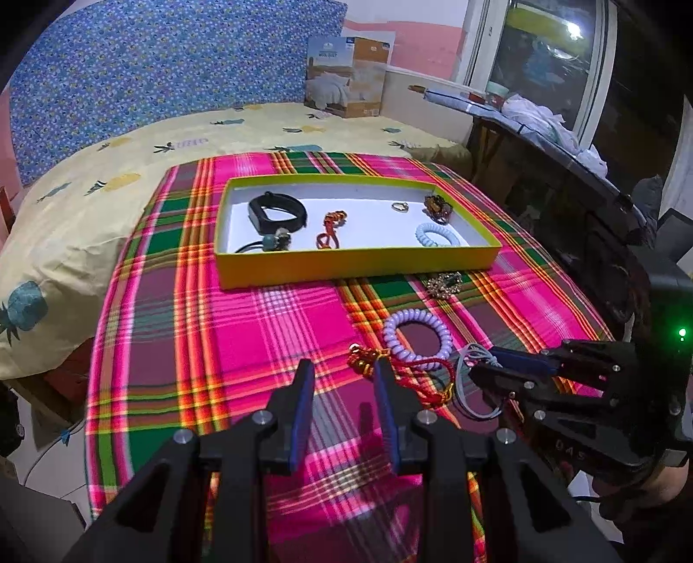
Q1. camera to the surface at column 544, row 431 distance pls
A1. about 0.097 m

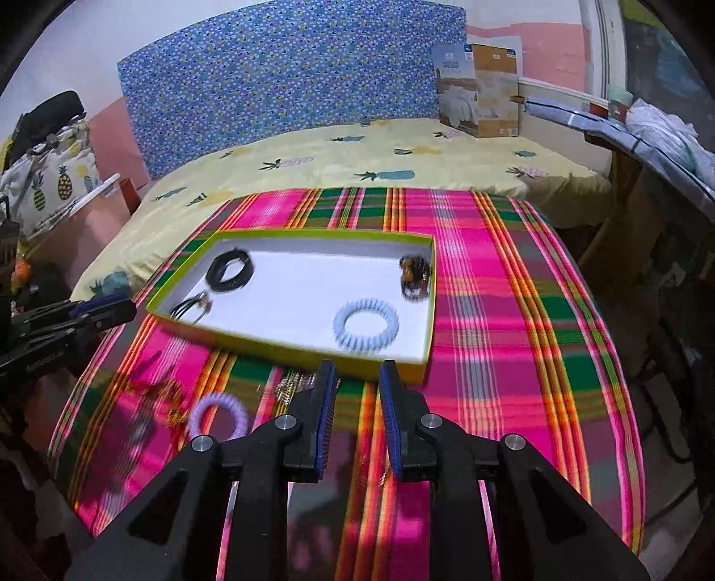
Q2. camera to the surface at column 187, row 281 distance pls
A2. about 0.288 m

